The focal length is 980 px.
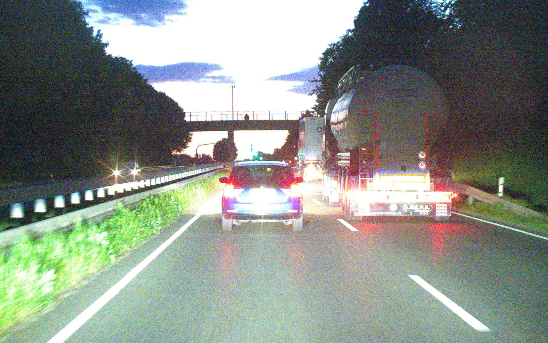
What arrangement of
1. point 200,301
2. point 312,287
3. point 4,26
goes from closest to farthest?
point 200,301
point 312,287
point 4,26

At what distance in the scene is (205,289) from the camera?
11334 mm

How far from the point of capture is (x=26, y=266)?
9385 mm

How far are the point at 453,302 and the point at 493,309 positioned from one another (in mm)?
534

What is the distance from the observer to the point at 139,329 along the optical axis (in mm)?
8643

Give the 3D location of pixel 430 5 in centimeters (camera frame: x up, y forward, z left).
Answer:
(998, 6063, -981)

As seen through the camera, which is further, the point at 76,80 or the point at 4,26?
the point at 76,80

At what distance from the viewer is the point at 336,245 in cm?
1706

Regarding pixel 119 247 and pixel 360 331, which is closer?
pixel 360 331

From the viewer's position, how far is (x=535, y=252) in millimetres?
16081

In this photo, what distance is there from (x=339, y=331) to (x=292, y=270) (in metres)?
4.59

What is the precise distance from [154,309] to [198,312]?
44cm

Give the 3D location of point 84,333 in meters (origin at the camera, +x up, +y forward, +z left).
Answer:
(-1.43, 8.50, 1.63)

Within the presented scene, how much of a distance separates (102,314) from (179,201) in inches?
589

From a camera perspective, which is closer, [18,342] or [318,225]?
[18,342]

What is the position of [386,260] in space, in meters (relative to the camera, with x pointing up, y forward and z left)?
(-1.37, 14.60, -1.71)

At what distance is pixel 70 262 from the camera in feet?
37.0

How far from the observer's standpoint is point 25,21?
54767mm

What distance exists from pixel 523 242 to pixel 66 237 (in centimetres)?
943

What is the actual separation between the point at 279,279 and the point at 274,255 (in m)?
3.04

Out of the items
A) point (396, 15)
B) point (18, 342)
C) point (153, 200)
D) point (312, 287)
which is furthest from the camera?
point (396, 15)

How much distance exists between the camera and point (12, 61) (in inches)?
2119

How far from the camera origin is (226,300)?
34.3 ft
